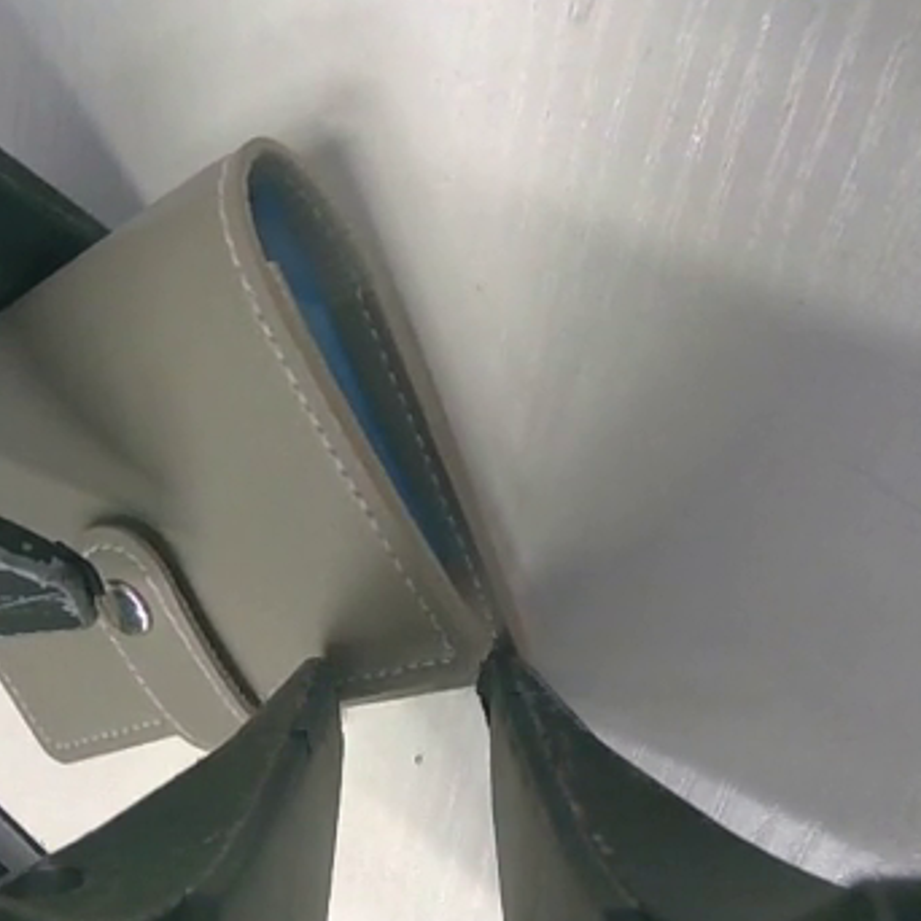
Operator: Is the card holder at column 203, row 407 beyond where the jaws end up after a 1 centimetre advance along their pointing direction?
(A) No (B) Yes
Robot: B
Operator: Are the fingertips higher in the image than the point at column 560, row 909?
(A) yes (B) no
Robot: A
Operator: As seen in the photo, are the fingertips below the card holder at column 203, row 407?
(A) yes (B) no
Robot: A
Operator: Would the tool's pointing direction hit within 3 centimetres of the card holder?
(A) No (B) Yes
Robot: A
